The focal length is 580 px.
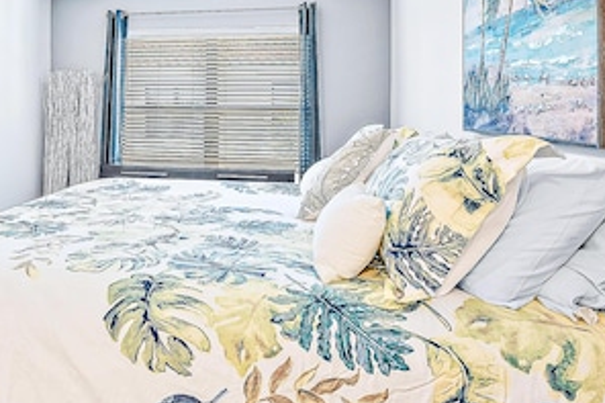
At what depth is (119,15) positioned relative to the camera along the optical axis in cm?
503

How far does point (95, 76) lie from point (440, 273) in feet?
14.5

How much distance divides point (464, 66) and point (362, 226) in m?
1.52

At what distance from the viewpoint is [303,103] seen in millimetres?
5133

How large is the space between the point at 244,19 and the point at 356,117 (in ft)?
4.39

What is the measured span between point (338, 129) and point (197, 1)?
1737 mm

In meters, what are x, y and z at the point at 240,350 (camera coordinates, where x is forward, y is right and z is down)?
(1.47, -0.16, 0.36)

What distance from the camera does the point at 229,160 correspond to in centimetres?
530

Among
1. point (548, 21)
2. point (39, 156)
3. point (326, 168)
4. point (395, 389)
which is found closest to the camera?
point (395, 389)

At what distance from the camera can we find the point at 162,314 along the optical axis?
1.49 meters

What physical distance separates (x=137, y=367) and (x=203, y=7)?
4.25 metres

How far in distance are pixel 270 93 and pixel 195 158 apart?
36.6 inches

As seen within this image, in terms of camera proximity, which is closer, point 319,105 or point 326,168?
point 326,168

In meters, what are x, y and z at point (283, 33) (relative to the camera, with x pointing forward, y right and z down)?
(5.12, -0.19, -1.52)

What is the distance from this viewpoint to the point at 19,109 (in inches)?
181

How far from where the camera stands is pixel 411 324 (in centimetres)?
152

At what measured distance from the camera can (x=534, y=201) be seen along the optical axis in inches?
65.0

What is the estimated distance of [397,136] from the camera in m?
2.90

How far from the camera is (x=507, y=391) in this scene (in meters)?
1.49

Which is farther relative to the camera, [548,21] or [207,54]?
[207,54]

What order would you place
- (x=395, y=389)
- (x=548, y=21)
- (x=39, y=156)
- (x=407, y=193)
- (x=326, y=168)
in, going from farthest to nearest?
(x=39, y=156) > (x=326, y=168) > (x=548, y=21) > (x=407, y=193) > (x=395, y=389)

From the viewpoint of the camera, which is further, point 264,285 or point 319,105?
point 319,105

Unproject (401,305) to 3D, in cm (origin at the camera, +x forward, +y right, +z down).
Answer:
(159, 23, 25)
